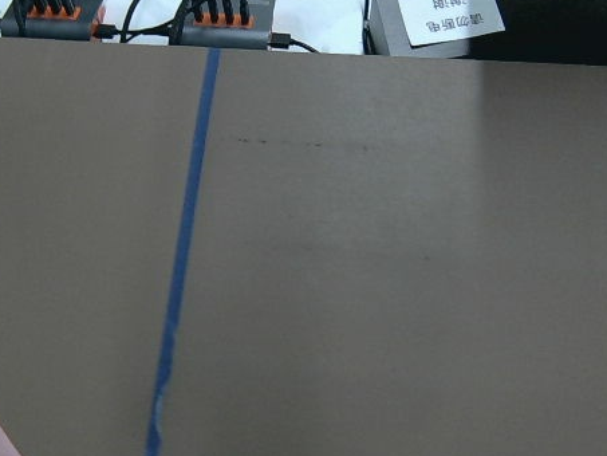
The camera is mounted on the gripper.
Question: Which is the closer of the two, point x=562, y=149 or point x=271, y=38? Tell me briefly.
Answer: Going with point x=562, y=149.

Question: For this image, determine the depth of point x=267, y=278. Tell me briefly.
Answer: Around 0.442 m.

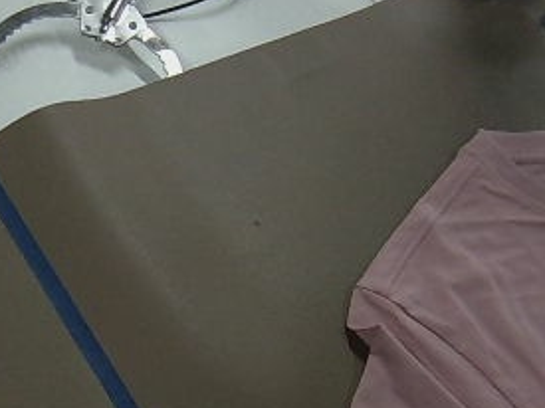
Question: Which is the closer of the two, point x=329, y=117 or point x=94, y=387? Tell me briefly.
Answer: Going with point x=94, y=387.

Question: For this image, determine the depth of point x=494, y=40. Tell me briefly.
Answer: Around 0.657 m.

